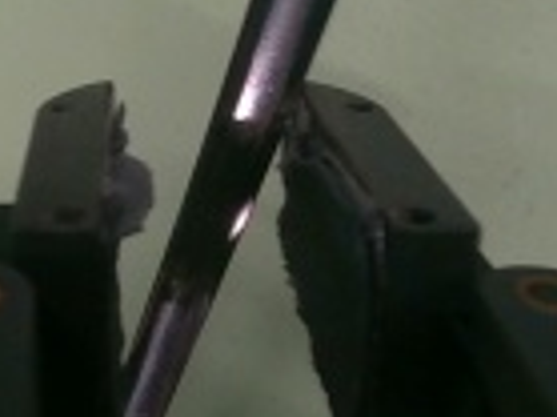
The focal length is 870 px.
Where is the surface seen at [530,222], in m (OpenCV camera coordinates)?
(0.037, 0.002, 0.139)

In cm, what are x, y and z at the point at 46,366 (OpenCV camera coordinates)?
(-2.0, 1.4, 7.6)

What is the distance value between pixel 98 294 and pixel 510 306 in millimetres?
34

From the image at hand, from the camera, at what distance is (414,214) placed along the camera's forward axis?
78 mm

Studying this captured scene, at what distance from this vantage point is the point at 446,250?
0.076 metres

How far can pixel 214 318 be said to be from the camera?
14.0cm

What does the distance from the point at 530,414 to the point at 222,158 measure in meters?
0.044

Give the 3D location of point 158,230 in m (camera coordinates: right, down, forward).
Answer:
(-0.019, 0.003, 0.136)

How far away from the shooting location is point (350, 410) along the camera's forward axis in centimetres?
8.2

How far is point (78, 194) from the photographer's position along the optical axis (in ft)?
0.259

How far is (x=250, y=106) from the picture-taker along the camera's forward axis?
9.6cm

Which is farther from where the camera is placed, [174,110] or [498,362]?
[174,110]

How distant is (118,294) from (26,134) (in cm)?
7.7

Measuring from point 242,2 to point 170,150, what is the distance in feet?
0.094

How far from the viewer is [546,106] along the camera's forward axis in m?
0.141

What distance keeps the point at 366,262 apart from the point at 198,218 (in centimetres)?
2.9

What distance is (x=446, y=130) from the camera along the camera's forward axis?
5.60 inches

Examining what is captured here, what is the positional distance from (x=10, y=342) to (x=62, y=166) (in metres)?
0.024

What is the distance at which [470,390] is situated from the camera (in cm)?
7.6
